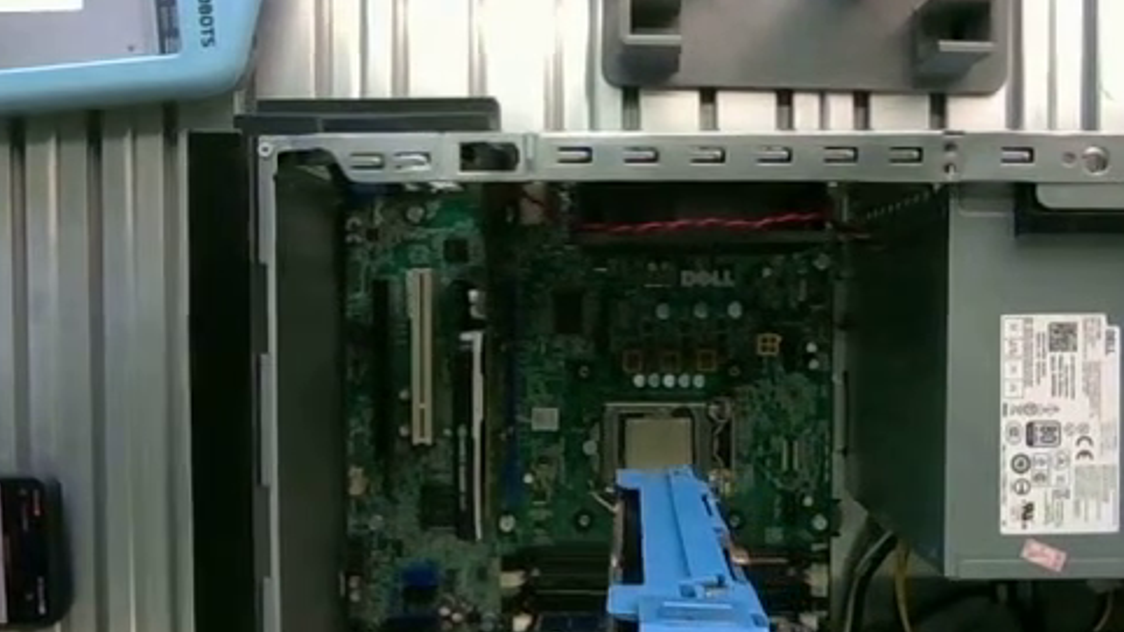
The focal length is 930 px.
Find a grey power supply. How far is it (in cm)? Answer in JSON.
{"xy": [1048, 409], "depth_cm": 32.2}
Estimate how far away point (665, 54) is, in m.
0.440
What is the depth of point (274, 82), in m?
0.472
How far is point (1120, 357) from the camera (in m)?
0.321
